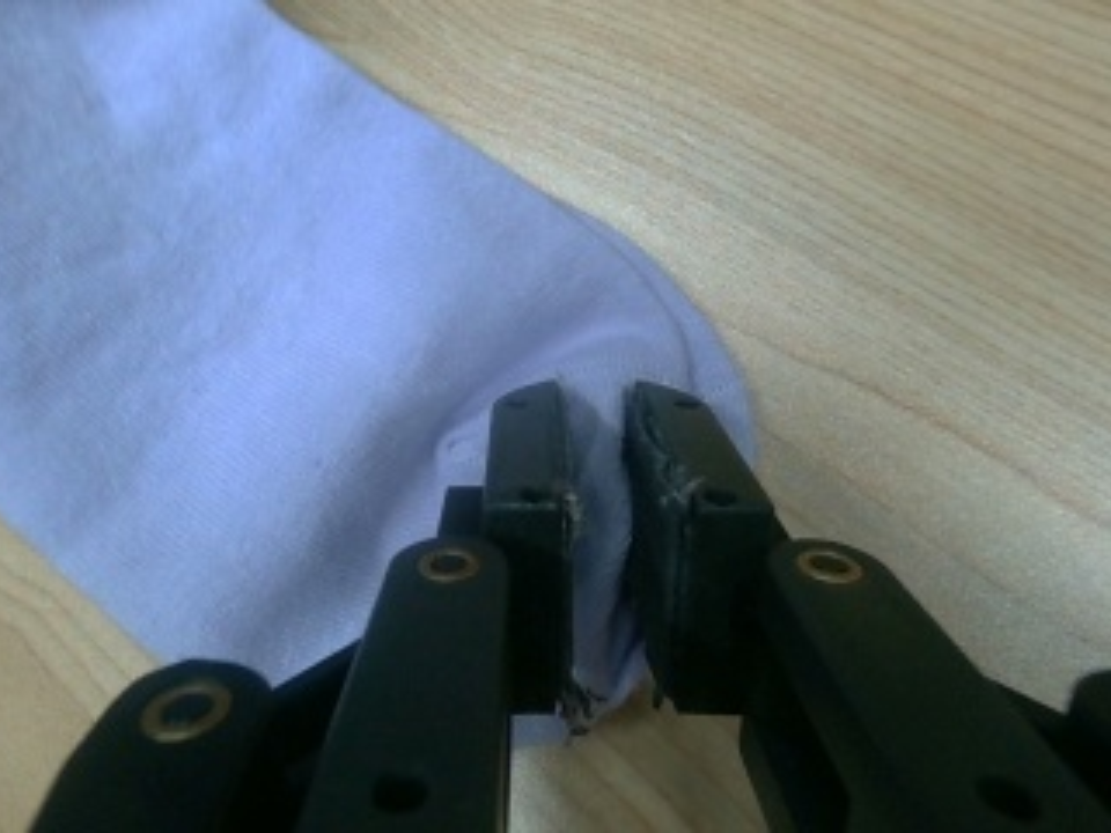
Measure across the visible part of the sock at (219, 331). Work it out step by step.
Real size ≈ 9.3 cm
Edges: (65, 570), (376, 89)
Size in the image = √((376 − 65)² + (570 − 89)²) = 573 px
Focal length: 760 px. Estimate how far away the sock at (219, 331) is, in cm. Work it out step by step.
Depth = focal length × real size ÷ size in the image = 760 × 9.3 ÷ 573 = 12.3 cm
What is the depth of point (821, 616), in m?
0.06
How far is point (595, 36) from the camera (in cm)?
13.8
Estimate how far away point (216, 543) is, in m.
0.11
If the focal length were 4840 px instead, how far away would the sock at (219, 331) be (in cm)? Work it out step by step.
Depth = focal length × real size ÷ size in the image = 4840 × 9.3 ÷ 573 = 78.6 cm
